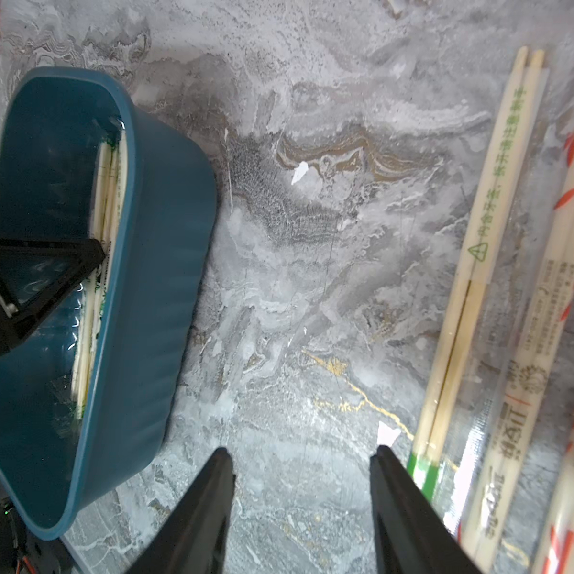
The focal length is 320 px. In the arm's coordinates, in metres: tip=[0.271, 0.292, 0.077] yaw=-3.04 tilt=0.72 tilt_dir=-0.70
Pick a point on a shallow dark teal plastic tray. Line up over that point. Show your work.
Shallow dark teal plastic tray: at (60, 465)
Where the gripper would land: (380, 403)
Offset right in the image ≈ -0.214 m
Offset up in the image ≈ -0.065 m
Image right, in the arm's axes = (cos(yaw), sin(yaw)) = (cos(-3.04), sin(-3.04)) = (-0.995, -0.101)
Image up, in the arm's axes = (-sin(yaw), cos(yaw)) = (0.101, -0.995)
Move = offset right * image right + offset up * image up = -0.214 * (-0.995, -0.101) + (-0.065) * (0.101, -0.995) = (0.206, 0.086) m
New position = tip + move = (0.271, 0.292) + (0.206, 0.086) = (0.477, 0.378) m
Length of the move = sqrt(0.206^2 + 0.086^2) = 0.223 m
Lined up before the move (within 0.02 m)? 0.223 >= 0.02, so no
